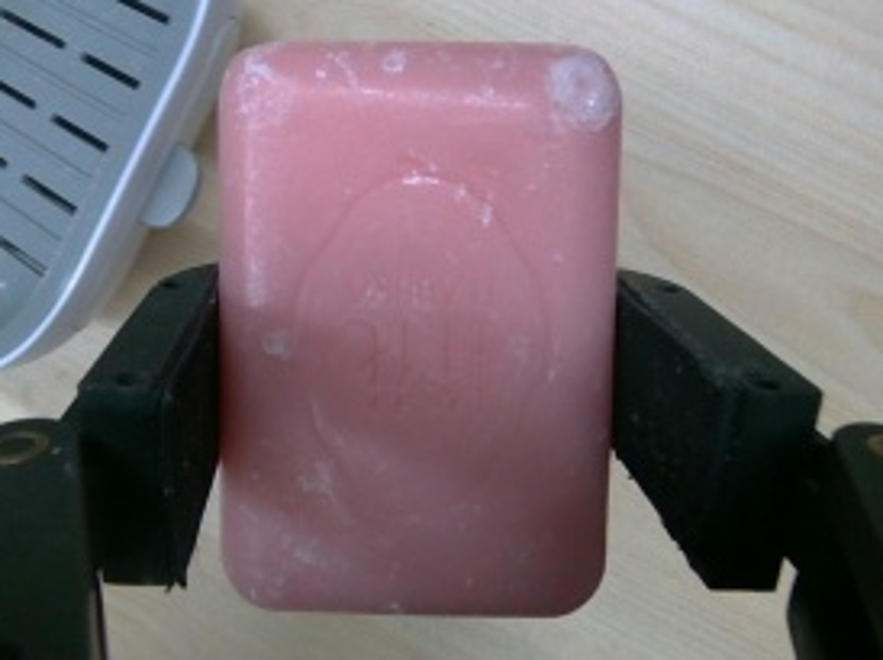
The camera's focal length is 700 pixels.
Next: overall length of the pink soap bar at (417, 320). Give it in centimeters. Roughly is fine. 7cm.
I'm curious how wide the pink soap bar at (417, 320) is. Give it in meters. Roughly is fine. 0.05m.
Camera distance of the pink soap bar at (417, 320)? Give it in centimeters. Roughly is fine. 8cm.
